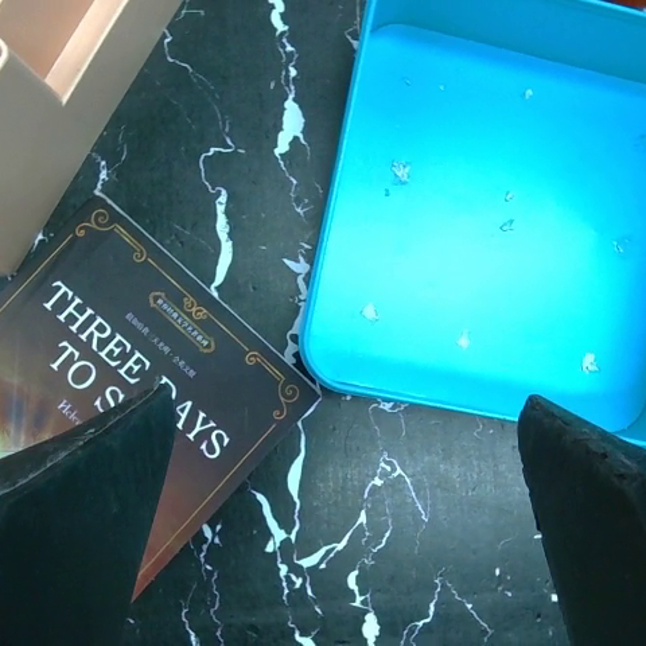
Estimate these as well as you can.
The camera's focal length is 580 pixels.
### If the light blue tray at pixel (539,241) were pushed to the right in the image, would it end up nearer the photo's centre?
no

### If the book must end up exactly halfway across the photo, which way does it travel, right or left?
right

